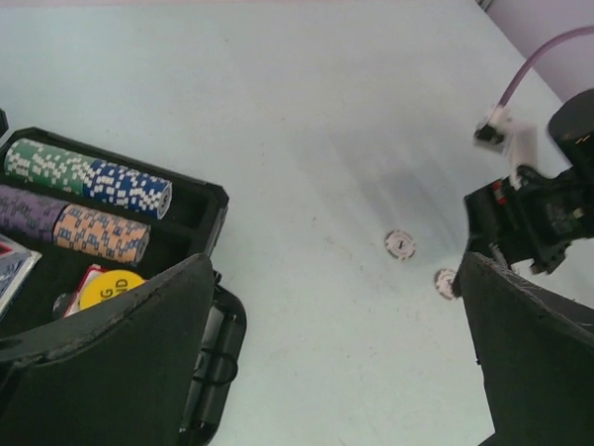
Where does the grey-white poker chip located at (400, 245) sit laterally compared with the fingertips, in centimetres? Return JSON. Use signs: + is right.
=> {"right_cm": 7.8}
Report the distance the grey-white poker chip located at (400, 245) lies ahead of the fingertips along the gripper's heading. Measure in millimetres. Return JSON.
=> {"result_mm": 224}
